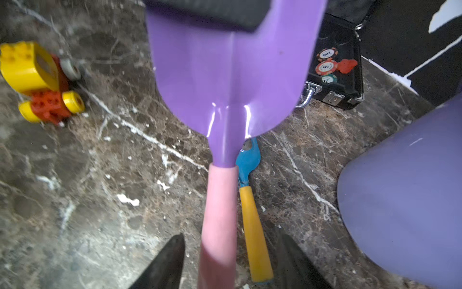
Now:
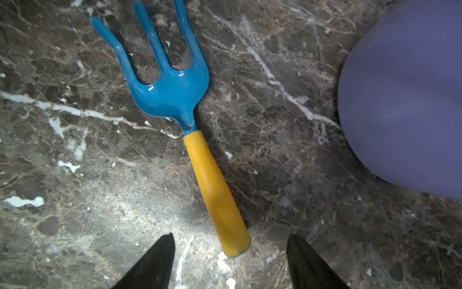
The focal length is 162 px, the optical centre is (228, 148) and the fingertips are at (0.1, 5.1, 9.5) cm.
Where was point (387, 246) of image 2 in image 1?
out of view
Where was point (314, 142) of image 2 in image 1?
[321, 217]
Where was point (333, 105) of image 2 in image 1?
[333, 195]
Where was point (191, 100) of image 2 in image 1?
[248, 168]
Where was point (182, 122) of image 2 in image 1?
[240, 179]
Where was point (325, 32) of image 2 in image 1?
[329, 152]
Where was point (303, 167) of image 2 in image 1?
[312, 233]
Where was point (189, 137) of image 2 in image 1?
[245, 189]
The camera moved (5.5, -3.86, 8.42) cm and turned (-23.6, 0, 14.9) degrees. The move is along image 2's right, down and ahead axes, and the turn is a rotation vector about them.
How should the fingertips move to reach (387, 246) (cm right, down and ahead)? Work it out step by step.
Match in image 1: out of view, so can't triangulate
Depth ≈ 16.4 cm
Right of the camera ≈ 16.2 cm
Down from the camera ≈ 9.3 cm
Offset = (right, down, depth) - fingertips = (16.2, 9.3, 16.4) - (0.1, 5.1, 9.5) = (16.1, 4.2, 6.9) cm
Would closing now pinch that exact spot? no
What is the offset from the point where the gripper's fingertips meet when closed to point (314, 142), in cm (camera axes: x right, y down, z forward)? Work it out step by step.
Match in image 1: (321, 217)
Lens distortion: small, but non-square pixels can throw off triangulation
Depth ≈ 16.2 cm
Right of the camera = (x - centre x) · depth / focal length = (314 - 228) · 16.2 / 162 = 8.6 cm
Down from the camera = (y - centre y) · depth / focal length = (142 - 148) · 16.2 / 162 = -0.6 cm
Offset = (right, down, depth) - fingertips = (8.6, -0.6, 16.2) - (0.1, 5.1, 9.5) = (8.5, -5.7, 6.7) cm
Would closing now pinch that exact spot? no
